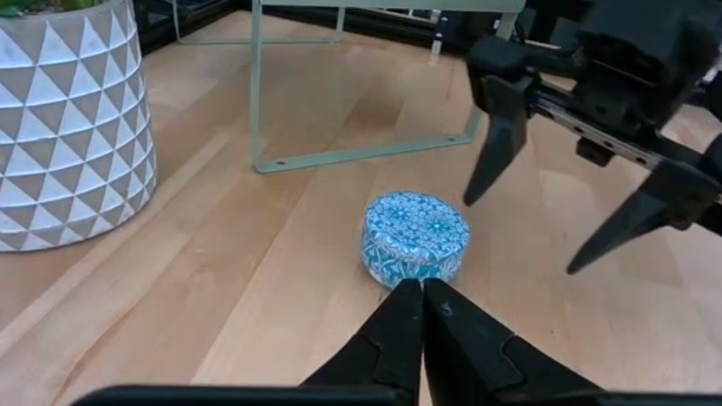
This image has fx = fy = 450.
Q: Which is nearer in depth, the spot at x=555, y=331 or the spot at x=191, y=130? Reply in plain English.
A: Going with the spot at x=555, y=331.
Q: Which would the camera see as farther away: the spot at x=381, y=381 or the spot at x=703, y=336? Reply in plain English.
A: My answer is the spot at x=703, y=336.
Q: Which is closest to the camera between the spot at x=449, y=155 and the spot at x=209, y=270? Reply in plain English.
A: The spot at x=209, y=270 is in front.
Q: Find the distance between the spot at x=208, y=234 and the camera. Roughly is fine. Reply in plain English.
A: The depth is 29 cm.
